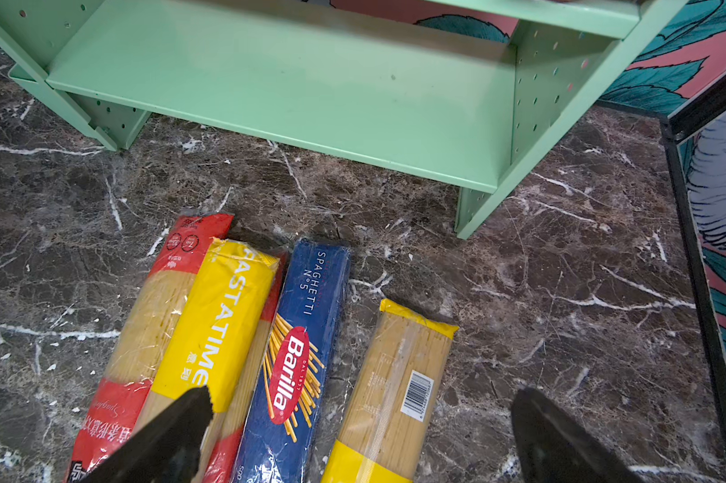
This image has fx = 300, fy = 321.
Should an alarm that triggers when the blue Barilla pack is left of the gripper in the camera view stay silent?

No.

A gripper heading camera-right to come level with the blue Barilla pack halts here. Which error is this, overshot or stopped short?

Overshot.

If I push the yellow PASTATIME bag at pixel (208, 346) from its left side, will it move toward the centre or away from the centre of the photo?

Toward the centre.

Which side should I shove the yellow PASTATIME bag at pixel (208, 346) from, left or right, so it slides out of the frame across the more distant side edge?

Left.

